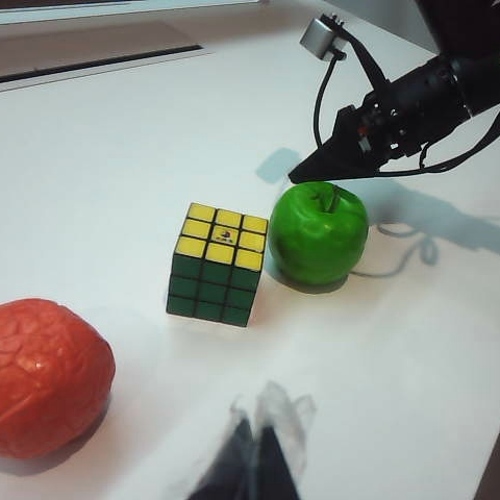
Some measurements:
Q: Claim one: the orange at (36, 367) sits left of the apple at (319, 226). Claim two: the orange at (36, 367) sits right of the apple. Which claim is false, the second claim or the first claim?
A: the second claim
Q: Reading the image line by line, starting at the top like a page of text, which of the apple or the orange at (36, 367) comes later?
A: the orange
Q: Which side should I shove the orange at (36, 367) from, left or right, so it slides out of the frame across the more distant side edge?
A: left
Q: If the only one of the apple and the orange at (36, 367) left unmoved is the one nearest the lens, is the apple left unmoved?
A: no
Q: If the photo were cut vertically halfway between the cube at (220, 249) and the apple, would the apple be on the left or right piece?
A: right
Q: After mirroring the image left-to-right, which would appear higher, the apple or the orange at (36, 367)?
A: the apple
